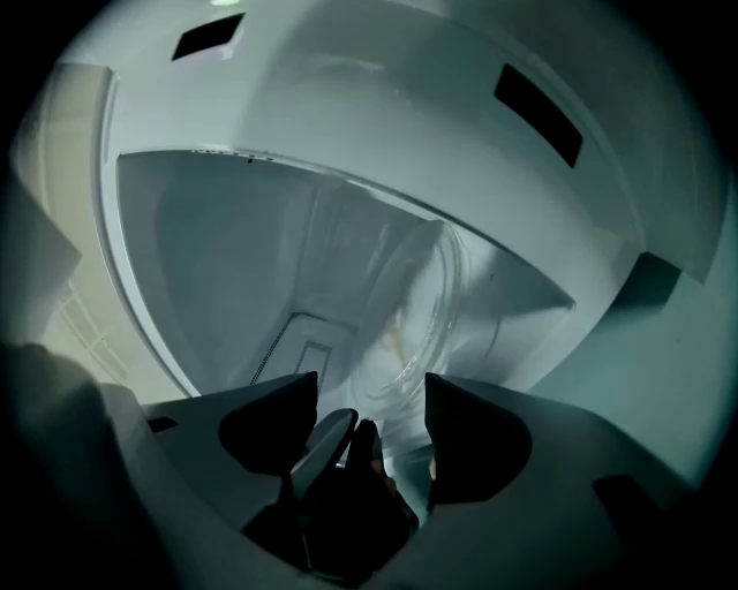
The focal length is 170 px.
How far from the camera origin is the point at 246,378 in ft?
0.68

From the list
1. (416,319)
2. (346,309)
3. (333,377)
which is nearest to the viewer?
(416,319)

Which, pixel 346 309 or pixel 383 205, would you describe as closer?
pixel 383 205

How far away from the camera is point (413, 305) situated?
197 mm

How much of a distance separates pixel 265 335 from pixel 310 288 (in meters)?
0.13

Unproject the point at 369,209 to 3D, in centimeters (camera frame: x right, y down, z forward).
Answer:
(-0.1, -13.5, 26.6)

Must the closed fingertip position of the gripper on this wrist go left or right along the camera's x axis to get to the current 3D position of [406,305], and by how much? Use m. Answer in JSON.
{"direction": "right", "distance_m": 0.051}

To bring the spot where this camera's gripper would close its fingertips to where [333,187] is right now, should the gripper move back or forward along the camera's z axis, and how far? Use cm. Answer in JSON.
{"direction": "forward", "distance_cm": 13.6}

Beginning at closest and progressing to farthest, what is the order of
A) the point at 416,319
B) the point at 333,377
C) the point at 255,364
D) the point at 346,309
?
the point at 416,319, the point at 255,364, the point at 333,377, the point at 346,309

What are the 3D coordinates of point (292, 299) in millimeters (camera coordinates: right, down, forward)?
(-162, 14, 344)

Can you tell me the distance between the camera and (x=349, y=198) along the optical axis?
256 millimetres

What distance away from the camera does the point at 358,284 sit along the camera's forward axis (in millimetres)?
344

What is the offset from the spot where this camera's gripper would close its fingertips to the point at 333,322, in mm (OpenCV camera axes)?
(-75, 14, 276)

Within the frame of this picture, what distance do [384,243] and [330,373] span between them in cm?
26.1

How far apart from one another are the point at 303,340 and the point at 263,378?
0.383 ft

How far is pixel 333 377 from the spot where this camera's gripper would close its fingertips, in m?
0.23

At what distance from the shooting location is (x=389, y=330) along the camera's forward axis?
0.23 metres

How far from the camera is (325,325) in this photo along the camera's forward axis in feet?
1.23

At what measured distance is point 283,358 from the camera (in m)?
0.28

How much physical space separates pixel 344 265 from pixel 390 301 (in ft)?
0.41

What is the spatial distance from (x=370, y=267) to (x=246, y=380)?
0.28 meters

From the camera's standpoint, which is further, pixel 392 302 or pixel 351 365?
pixel 351 365

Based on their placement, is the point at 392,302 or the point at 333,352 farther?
the point at 333,352

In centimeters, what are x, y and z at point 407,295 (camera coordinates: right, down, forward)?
(4.7, 0.4, 21.4)

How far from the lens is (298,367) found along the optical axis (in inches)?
11.43

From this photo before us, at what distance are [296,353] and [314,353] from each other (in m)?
0.04

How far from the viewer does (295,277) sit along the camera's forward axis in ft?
1.06
